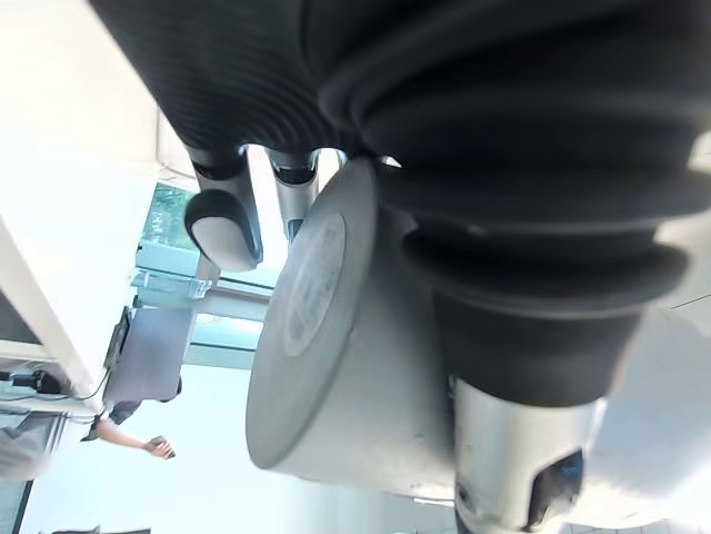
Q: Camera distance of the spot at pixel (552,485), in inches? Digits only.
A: 2.8
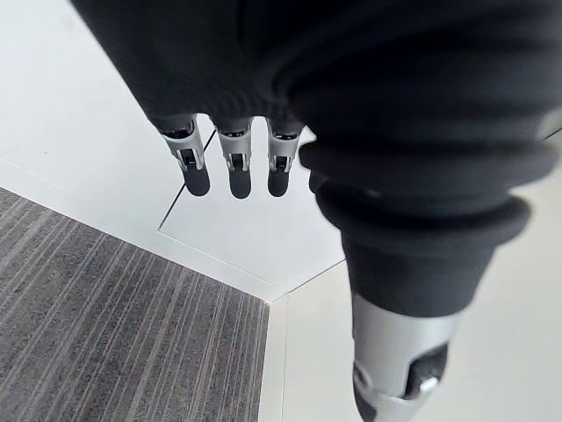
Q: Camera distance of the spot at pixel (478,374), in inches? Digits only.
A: 13.2
